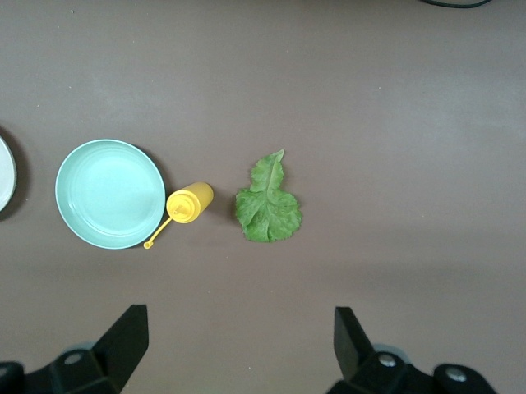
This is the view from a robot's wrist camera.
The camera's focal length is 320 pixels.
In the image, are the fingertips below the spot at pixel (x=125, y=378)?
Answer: no
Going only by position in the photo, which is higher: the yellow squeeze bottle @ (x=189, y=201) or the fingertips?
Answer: the yellow squeeze bottle @ (x=189, y=201)
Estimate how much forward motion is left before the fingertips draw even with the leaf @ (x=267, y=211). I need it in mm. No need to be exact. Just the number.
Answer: 412
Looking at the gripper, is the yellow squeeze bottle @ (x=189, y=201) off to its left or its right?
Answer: left
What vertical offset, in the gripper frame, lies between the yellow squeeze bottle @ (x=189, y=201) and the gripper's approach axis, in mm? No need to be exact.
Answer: up by 24
